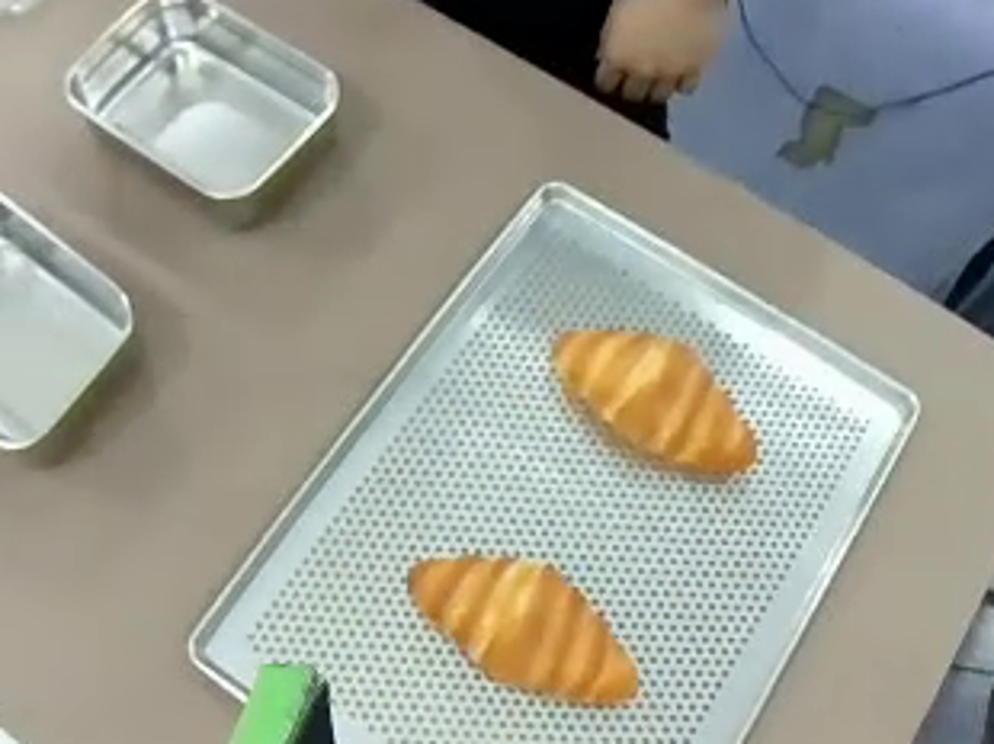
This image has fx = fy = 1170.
The longest side of the croissants is approximately 13 cm.
The true width of the croissants is 7 cm.
From the lens, the croissants are about 64 cm away.
The vector from the croissants at (527,626) to the tray at (729,588) has a length of 14 cm.
